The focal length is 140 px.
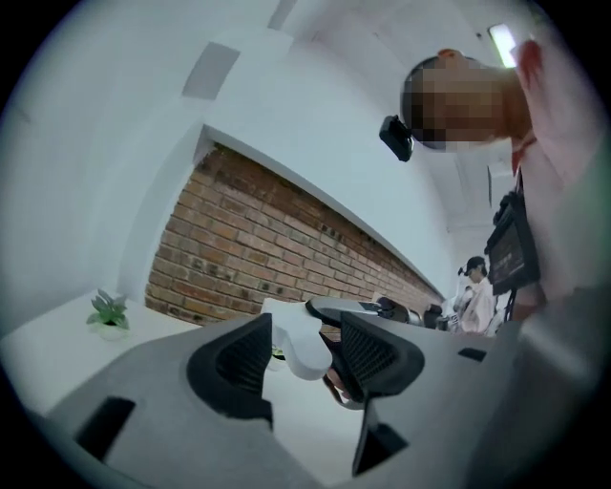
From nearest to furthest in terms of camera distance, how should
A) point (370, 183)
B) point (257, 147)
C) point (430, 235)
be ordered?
point (257, 147) → point (370, 183) → point (430, 235)

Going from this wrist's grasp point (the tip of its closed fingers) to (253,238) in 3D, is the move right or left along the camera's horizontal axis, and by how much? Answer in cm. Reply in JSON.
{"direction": "left", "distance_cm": 24.7}

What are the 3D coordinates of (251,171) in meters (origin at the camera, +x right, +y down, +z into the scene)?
(-0.260, -0.350, 0.624)

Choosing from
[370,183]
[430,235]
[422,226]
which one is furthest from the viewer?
[430,235]

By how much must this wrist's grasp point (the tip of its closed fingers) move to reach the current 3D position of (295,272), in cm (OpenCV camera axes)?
(-6.1, 9.7, 63.3)

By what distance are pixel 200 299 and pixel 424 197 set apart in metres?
2.342

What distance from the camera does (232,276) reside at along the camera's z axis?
58.4cm

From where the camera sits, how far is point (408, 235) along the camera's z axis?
1.154 metres

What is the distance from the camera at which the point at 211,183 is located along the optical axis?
536 mm

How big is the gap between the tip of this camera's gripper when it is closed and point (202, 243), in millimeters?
603

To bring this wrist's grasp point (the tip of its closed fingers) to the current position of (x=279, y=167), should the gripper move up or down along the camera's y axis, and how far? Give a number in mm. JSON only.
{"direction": "up", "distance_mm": 389}

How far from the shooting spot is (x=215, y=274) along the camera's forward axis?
0.547 meters

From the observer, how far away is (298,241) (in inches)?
29.60

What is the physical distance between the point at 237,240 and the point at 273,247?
173 millimetres

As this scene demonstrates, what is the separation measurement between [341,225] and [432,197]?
2.051m

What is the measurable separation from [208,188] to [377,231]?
0.974 meters

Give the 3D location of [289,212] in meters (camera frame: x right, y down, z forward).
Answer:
(-0.082, -0.163, 0.728)

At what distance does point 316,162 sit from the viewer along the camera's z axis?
2.067ft

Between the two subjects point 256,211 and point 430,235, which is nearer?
point 256,211

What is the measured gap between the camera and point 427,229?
151.0 centimetres

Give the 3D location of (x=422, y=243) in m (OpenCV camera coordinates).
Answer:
(1.353, -0.012, 1.395)

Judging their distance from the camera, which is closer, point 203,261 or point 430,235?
point 203,261

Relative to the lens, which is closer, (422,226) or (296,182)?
(296,182)

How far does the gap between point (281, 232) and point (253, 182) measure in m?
0.276

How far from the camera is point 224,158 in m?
0.557

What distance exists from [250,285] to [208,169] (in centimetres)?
56.0

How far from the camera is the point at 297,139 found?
0.574 m
